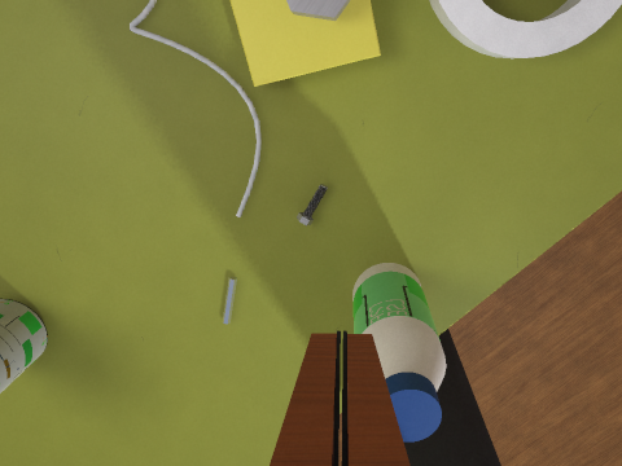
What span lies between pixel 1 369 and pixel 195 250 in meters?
0.138

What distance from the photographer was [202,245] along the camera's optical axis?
0.332m

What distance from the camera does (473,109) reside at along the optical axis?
28.9 cm

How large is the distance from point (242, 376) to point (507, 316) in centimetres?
109.2

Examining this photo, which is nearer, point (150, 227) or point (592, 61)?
point (592, 61)

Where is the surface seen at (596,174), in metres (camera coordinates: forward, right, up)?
(0.297, 0.183, 0.038)

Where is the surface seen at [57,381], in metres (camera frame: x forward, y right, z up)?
(0.379, -0.193, -0.113)

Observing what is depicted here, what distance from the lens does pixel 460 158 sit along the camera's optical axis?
30.0cm

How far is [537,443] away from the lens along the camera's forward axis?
4.636 ft

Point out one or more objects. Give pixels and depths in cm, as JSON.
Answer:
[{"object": "bolt", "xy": [312, 206], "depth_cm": 31.1}, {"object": "bottle", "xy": [402, 344], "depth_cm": 23.9}]

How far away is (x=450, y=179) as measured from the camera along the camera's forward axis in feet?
1.000

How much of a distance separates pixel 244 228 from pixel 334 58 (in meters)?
0.126

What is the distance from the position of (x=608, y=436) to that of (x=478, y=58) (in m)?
1.542

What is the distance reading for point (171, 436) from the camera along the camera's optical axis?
1.280ft

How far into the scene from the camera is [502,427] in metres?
1.402

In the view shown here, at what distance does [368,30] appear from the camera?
0.259 meters
